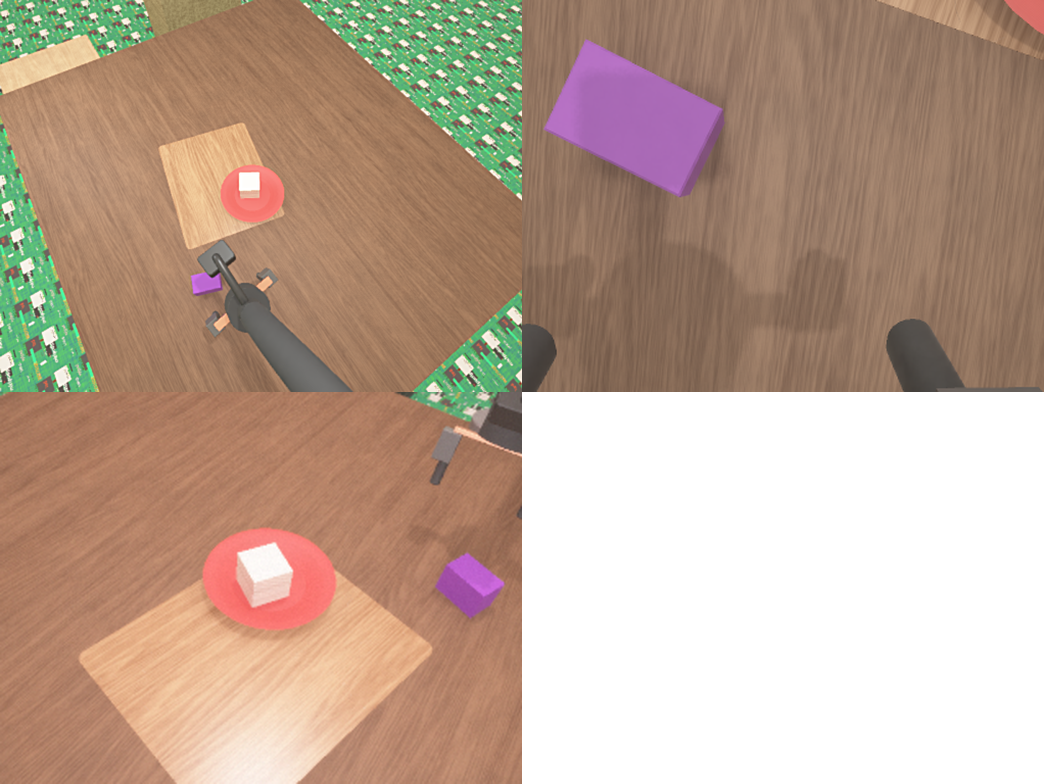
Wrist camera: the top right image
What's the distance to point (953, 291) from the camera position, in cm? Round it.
About 25 cm from the camera.
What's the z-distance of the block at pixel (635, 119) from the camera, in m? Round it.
That's 0.18 m.
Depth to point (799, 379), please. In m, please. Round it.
I'd estimate 0.24 m.
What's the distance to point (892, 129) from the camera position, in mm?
Around 242 mm.
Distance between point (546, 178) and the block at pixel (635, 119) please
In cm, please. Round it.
Just about 8 cm.
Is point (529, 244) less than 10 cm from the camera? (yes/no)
no
